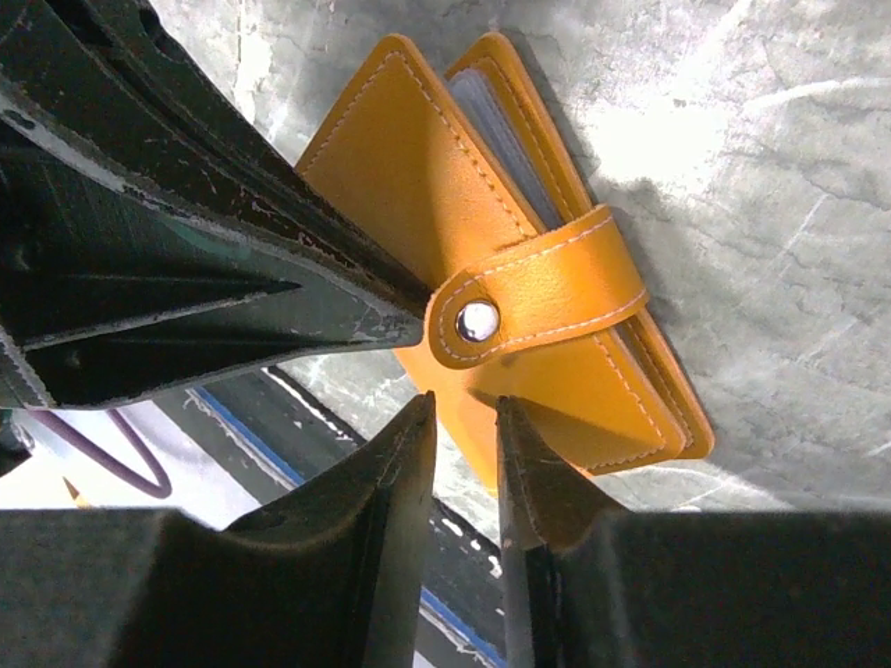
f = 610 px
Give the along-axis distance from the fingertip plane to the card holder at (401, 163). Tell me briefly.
That'd be 0.030m.
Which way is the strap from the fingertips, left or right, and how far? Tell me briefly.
0.020m right to line up with the strap.
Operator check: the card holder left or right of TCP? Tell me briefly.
Hmm, left.
